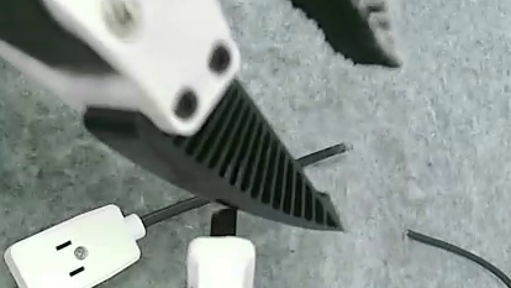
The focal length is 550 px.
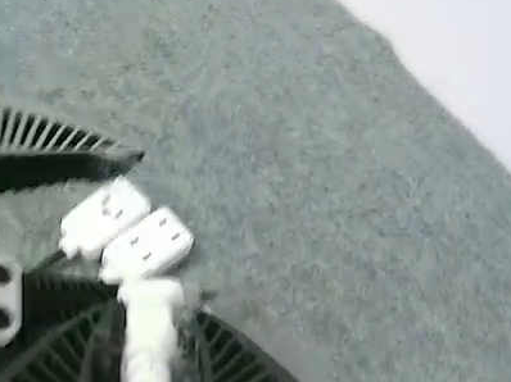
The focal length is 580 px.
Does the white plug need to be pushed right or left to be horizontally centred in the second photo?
right
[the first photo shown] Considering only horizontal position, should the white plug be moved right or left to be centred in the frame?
right
